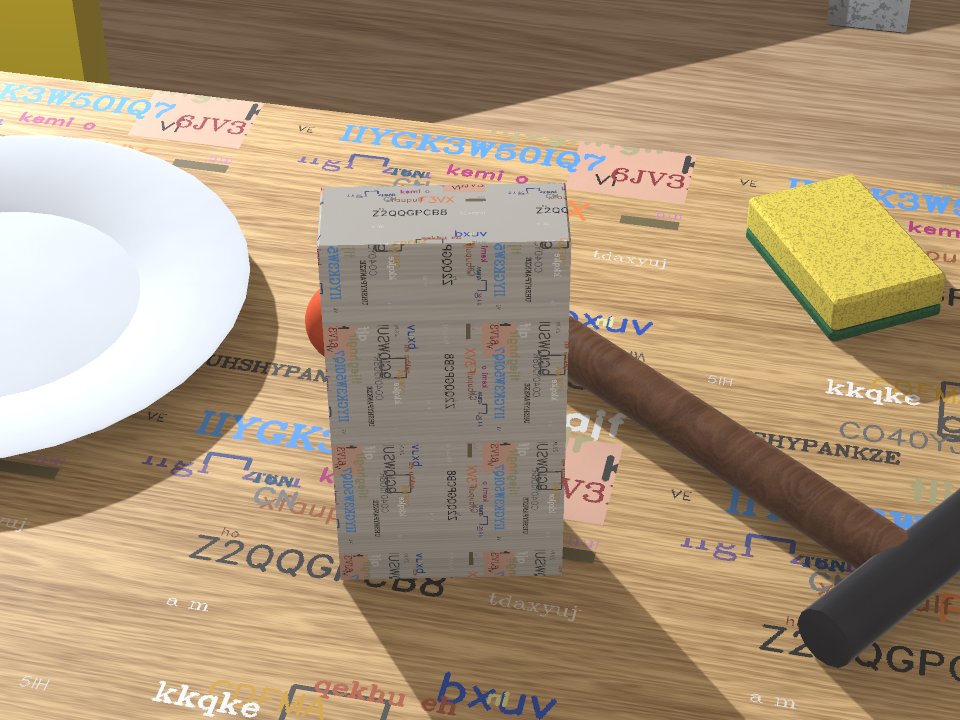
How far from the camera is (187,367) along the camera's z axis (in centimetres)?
93.4

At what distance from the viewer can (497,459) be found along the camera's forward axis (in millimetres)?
808

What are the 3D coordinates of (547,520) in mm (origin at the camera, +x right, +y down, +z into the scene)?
(27, 65, 831)

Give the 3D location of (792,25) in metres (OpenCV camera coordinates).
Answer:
(0.448, -0.480, 2.930)

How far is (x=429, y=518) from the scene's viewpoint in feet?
2.72

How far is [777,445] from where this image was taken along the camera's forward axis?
91.3 cm

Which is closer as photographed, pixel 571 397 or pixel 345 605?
pixel 345 605

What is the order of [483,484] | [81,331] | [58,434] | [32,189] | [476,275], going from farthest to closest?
1. [32,189]
2. [81,331]
3. [58,434]
4. [483,484]
5. [476,275]

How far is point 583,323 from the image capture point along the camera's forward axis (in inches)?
38.59

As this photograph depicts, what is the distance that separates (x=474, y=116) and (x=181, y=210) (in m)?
1.75

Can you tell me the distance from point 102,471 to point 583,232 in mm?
281

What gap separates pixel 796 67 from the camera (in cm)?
284.3

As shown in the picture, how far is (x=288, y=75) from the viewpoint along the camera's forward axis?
283.5 centimetres

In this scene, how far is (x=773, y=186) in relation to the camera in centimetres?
106.6

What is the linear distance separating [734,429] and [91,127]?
0.42m

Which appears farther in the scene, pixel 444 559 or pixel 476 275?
pixel 444 559

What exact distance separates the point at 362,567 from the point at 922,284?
0.31m
